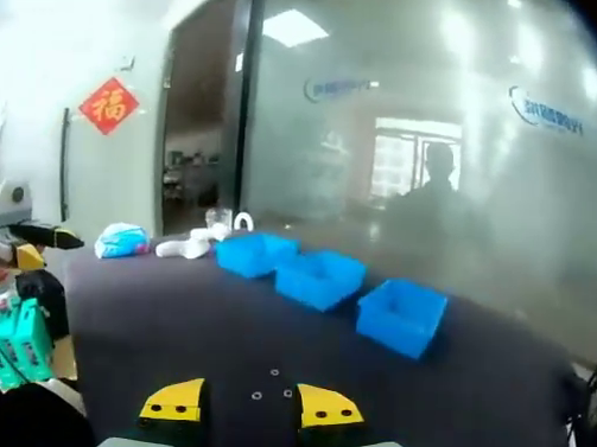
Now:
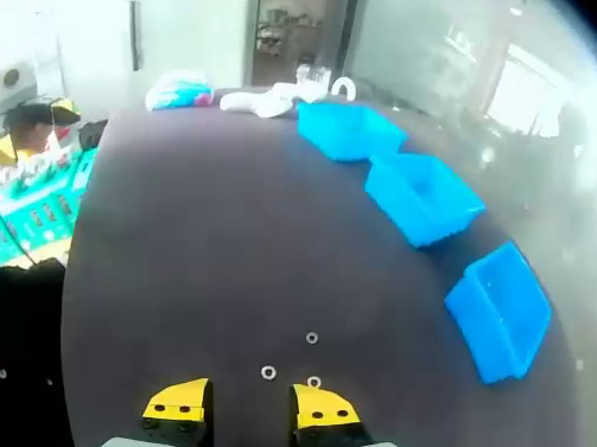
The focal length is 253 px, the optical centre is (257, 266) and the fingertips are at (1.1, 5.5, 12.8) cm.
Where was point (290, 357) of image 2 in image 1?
[265, 386]
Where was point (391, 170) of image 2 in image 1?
[293, 270]
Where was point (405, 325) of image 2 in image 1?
[331, 352]
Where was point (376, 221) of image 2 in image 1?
[291, 306]
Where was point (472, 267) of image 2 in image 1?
[363, 300]
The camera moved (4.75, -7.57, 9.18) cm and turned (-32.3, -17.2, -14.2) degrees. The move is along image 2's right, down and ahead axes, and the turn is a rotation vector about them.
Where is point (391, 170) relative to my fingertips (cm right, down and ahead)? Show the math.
Same point in image 1: (293, 270)
Lens distortion: too large to triangulate
Depth ≈ 24.6 cm
Right of the camera ≈ 15.4 cm
Down from the camera ≈ -11.2 cm
Offset = (right, down, depth) − fingertips = (15.4, -11.2, 24.6) − (1.1, 5.5, 12.8) = (14.3, -16.7, 11.8) cm
Between the fingers? no
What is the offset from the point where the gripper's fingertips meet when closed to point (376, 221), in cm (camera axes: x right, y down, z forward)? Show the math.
Same point in image 1: (291, 306)
Lens distortion: too large to triangulate
Depth ≈ 26.6 cm
Right of the camera ≈ 13.9 cm
Down from the camera ≈ -5.3 cm
Offset = (right, down, depth) − fingertips = (13.9, -5.3, 26.6) − (1.1, 5.5, 12.8) = (12.8, -10.8, 13.8) cm
Between the fingers? no
